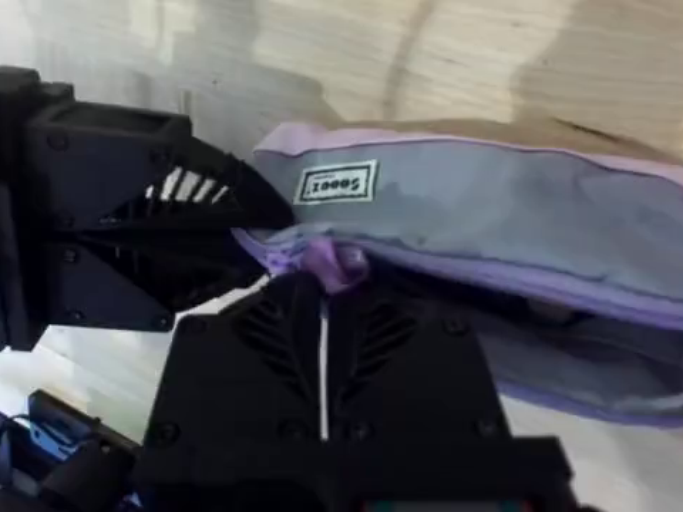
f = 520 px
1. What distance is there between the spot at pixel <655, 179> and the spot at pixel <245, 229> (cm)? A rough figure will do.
Roughly 17 centimetres
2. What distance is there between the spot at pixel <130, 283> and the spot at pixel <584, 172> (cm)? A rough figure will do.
Roughly 19 centimetres
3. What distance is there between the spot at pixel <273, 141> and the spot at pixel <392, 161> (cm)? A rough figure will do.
Roughly 7 centimetres
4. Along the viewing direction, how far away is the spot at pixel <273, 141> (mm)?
Roughly 271 millimetres
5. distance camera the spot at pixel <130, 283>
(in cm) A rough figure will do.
Roughly 21 centimetres
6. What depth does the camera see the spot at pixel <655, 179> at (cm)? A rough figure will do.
Roughly 21 centimetres
